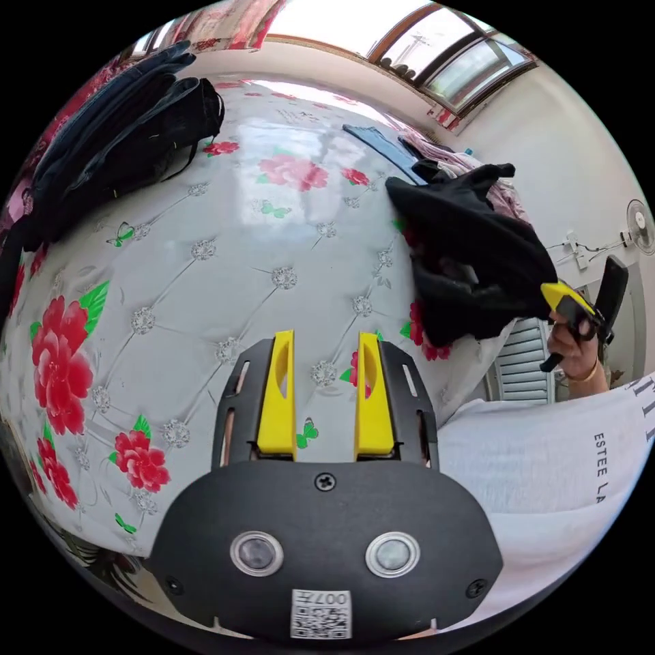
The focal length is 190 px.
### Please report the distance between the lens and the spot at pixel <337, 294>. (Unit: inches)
12.0 inches.

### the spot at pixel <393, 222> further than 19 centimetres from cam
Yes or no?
Yes.

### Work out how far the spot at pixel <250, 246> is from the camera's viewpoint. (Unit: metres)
0.264 metres.

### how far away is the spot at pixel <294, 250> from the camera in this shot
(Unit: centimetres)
29.2 centimetres.

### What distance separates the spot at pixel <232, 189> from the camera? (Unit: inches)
10.7 inches.

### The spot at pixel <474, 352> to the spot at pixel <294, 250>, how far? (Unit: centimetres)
50.6 centimetres.

